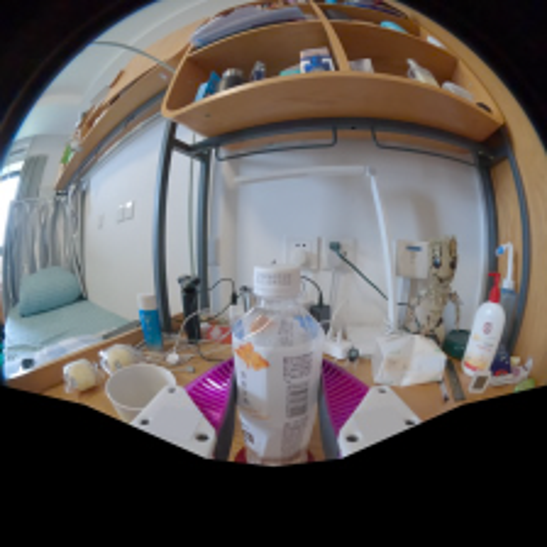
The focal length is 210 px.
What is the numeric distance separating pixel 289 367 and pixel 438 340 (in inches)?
15.95

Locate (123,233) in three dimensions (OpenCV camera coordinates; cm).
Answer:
(-72.0, -18.6, 81.1)

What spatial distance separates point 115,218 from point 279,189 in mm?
874

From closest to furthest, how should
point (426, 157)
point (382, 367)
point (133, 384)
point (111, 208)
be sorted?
point (133, 384)
point (382, 367)
point (426, 157)
point (111, 208)

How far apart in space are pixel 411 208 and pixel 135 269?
1029 millimetres

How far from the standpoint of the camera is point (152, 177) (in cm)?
71.0

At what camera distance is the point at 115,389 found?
0.524 feet

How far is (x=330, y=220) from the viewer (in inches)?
19.83

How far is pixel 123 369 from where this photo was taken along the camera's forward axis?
0.186 metres

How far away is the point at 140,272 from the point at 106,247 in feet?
1.293

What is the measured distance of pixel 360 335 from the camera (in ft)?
1.477

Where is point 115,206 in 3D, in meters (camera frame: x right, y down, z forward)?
(-0.819, -0.340, 0.828)

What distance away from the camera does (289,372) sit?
3.84 inches

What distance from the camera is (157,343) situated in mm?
382

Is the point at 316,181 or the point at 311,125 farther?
the point at 316,181

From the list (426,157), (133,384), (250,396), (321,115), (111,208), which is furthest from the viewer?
(111,208)

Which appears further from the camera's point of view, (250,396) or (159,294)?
(159,294)

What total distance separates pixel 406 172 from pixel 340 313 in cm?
41.0

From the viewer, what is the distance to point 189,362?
1.204ft

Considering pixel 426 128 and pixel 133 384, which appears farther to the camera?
pixel 426 128

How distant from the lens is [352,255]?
1.628 ft

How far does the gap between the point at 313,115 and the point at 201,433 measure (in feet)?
1.674

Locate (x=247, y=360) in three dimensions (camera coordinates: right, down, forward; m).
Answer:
(-0.013, 0.044, 0.100)
